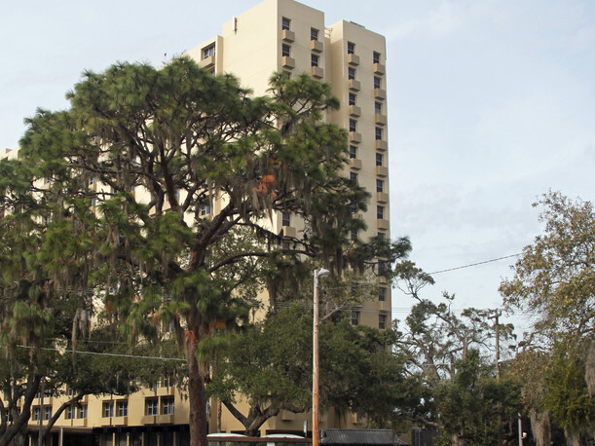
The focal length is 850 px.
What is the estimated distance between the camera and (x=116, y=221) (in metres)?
24.1

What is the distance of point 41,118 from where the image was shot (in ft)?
89.0

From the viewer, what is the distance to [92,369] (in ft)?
165

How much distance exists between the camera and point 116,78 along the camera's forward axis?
25678mm

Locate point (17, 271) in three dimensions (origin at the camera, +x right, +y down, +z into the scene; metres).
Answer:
(-8.61, 1.46, 25.48)

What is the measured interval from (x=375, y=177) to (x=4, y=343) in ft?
149

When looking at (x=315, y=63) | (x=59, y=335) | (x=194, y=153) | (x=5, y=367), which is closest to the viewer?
(x=194, y=153)

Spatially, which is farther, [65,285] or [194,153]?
[194,153]

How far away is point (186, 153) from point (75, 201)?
4.11 metres

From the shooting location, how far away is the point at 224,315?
25.0 metres

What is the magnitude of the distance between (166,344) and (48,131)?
1839 cm

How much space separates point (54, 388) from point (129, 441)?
17.6m

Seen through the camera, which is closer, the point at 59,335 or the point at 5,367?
the point at 5,367

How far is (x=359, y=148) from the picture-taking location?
7143 centimetres

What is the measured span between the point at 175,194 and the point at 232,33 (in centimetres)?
4299

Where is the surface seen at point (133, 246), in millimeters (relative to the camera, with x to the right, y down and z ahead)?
(-4753, 685, 24471)

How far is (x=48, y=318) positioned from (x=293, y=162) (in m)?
8.79

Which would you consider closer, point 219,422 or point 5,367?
point 5,367

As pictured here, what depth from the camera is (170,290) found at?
81.4 feet

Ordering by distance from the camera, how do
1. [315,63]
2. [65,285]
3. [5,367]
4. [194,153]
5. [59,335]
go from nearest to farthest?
[65,285] → [194,153] → [5,367] → [59,335] → [315,63]

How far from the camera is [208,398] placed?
52.0 m

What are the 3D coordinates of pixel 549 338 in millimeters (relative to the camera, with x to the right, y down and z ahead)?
(6144, 2850, 21624)

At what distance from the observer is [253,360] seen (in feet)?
147
